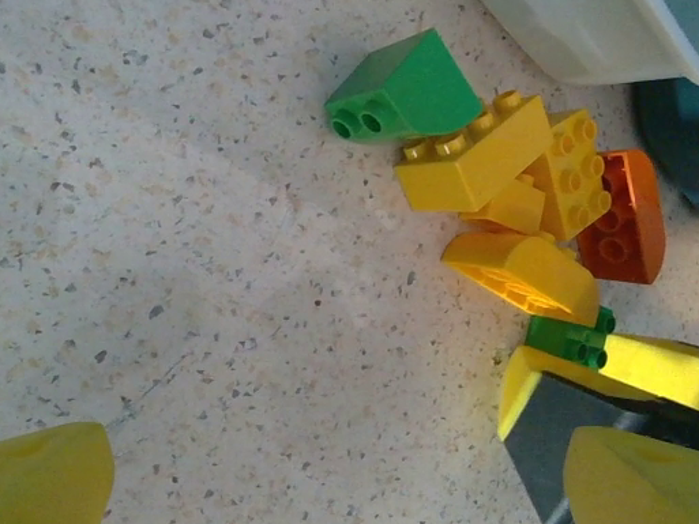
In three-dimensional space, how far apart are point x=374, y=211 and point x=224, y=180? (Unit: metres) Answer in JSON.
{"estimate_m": 0.057}

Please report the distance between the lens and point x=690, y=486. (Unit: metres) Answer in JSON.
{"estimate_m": 0.070}

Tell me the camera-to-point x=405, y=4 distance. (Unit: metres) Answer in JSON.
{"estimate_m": 0.190}

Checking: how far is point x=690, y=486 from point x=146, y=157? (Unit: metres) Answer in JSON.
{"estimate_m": 0.138}

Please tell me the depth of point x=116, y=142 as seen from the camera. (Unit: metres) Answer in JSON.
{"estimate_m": 0.140}

